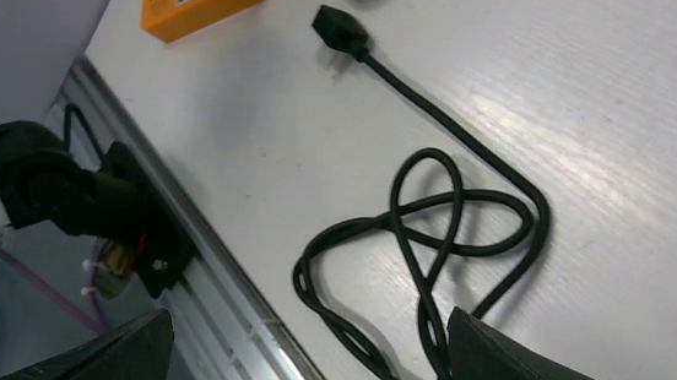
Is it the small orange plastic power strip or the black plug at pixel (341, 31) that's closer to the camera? The black plug
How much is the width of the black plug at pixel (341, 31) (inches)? ~1.8 inches
